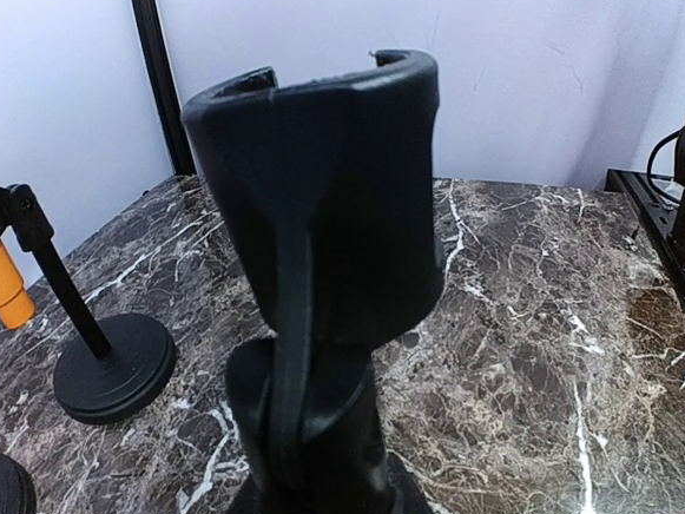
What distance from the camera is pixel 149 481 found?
20.5 cm

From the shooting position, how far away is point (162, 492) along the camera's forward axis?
199 mm

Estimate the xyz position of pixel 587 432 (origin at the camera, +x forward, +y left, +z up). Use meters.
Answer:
(0.201, -0.152, -0.106)

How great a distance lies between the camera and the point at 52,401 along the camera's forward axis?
10.14 inches

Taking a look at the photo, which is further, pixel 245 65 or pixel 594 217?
pixel 245 65

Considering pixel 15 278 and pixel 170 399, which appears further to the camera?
pixel 170 399

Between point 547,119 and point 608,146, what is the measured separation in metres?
0.10

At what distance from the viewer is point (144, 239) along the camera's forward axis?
0.47 metres

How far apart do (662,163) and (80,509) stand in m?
0.76

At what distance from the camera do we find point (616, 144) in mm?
473

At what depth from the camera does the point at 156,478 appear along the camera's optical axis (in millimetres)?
207

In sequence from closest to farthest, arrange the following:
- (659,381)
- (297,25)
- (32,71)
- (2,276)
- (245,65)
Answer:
(2,276) → (659,381) → (32,71) → (297,25) → (245,65)

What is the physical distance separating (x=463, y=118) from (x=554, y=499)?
489 mm

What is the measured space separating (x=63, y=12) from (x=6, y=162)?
0.785ft

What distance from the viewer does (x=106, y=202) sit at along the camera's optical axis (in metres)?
0.56

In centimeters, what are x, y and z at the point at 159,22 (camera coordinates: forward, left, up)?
(57.4, 31.3, 41.1)

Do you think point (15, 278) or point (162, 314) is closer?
point (15, 278)

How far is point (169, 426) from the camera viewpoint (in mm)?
241

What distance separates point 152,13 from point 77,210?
0.36 meters

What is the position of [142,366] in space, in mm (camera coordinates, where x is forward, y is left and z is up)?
(265, 147, -81)

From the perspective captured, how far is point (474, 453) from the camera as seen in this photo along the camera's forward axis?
0.21 metres

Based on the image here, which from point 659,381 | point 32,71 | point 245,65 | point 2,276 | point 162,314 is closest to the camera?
point 2,276

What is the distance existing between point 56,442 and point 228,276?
8.69 inches
